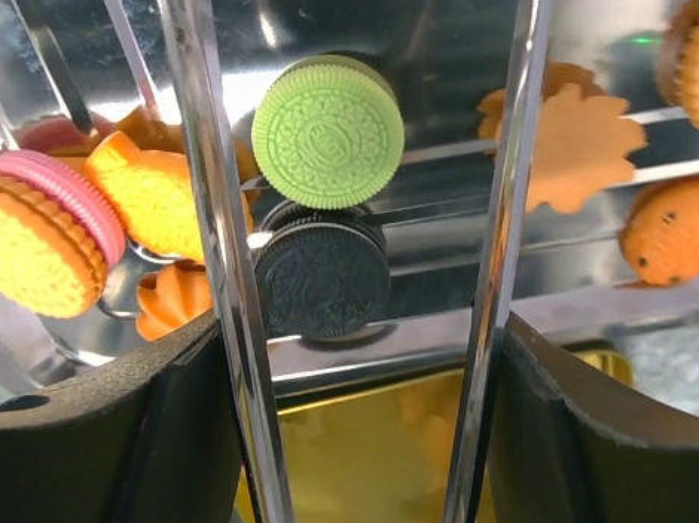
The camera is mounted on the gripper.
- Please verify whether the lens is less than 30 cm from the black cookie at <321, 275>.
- Yes.
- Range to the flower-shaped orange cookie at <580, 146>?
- 16.6 cm.
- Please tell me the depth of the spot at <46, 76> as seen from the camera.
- 16.5 cm.
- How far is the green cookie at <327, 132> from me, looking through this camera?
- 16.7 cm.
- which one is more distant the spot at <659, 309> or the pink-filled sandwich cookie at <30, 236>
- The spot at <659, 309>.
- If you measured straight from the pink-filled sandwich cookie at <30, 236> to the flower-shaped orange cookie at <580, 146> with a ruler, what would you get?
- 15.6 cm.
